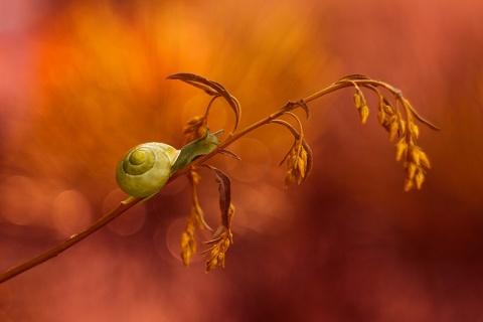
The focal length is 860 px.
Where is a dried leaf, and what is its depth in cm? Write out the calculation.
Position in the image: (210, 91)
Endpoints: (175, 73), (240, 110)
Apparent size = √((240 - 175)² + (110 - 73)²) = 75 px
True size ≈ 2.2 cm
Depth = focal length × true size / apparent size = 860 × 2.2 / 75 = 25.2 cm
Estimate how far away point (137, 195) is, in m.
0.259
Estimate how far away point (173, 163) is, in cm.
27.2
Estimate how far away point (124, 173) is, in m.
0.262
